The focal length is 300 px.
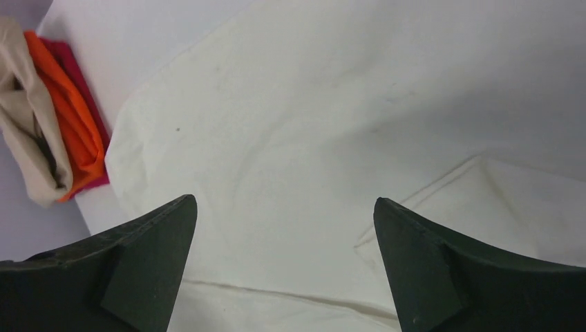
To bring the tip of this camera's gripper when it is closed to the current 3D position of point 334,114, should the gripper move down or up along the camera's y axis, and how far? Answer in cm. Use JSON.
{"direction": "up", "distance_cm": 5.5}

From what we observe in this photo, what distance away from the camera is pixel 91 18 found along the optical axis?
36.5 cm

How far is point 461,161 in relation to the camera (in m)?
0.181

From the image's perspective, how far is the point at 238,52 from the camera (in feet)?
0.829

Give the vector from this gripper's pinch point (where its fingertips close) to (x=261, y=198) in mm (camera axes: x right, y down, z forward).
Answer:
(-24, 13, 133)

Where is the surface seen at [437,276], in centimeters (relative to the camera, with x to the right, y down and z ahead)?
(4.3, 3.2, 8.6)

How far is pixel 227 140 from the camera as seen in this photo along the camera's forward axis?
28.6 centimetres

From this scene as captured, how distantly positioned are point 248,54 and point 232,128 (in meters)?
0.069

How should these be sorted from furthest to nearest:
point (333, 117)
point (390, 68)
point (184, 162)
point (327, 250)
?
point (184, 162), point (327, 250), point (333, 117), point (390, 68)

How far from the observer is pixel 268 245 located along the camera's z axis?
0.293 meters

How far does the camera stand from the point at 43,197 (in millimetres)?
408

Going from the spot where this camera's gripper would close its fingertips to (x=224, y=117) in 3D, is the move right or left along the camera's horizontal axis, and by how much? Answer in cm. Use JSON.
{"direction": "left", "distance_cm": 5.9}

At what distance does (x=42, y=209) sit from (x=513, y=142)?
758 millimetres

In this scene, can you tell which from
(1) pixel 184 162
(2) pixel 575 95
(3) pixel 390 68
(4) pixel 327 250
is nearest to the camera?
(2) pixel 575 95

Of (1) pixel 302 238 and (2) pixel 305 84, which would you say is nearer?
(2) pixel 305 84

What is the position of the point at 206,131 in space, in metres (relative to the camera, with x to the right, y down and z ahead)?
(-0.084, -0.034, 0.299)

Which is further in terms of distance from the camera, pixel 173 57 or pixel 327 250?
pixel 173 57

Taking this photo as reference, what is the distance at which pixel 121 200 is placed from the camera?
44.2 centimetres

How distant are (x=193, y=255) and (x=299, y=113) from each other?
242 mm

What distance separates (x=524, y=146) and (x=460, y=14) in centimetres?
8.0

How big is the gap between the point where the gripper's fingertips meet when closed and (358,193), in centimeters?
9.3

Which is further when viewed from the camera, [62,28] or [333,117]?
[62,28]

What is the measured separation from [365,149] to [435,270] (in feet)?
0.438

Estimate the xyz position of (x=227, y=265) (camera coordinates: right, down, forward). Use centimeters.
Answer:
(-7.1, 11.4, 33.9)

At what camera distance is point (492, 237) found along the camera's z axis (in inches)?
7.21

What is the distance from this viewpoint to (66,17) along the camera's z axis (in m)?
0.397
